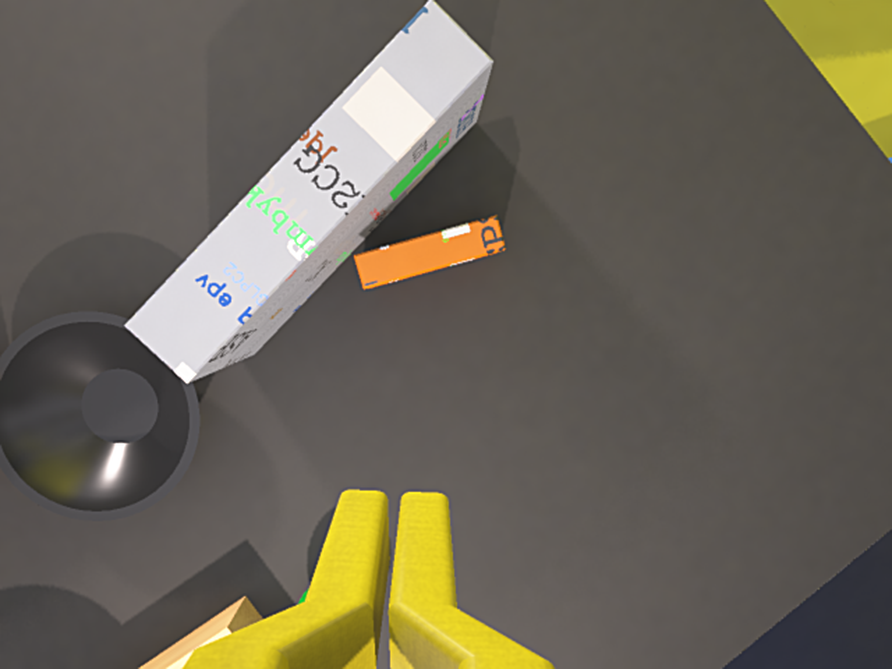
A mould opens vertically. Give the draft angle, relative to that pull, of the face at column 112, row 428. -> 90°.
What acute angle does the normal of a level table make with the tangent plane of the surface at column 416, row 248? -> 89°.
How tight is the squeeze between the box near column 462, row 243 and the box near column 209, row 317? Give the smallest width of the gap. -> 0.5 cm.
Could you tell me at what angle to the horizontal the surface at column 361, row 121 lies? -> 0°.
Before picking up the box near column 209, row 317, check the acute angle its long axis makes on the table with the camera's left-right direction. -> 46°.
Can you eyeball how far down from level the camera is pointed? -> 85°.
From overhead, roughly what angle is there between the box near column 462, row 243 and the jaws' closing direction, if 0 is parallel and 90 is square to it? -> 17°.
